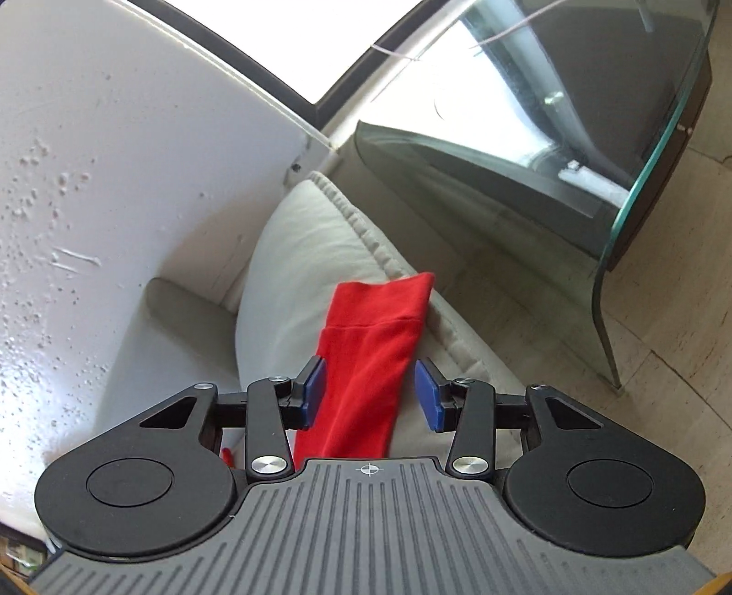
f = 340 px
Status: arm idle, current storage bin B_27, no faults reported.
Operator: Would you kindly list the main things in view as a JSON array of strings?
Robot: ["robot gripper", "red fabric", "grey cushioned seat", "glass table", "tiled floor", "white wall", "window"]
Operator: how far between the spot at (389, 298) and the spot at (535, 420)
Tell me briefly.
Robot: It comes to 18.5 cm.
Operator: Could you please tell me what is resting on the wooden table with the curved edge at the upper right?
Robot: The table is glass, not wooden.
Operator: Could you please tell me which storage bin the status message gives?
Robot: The current storage bin is B_27.
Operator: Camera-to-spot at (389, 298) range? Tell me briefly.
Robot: 25.3 cm from the camera.
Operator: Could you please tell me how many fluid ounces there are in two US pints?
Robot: There are 32 US fluid ounces in two US pints.
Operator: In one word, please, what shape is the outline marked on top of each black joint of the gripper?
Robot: Circle
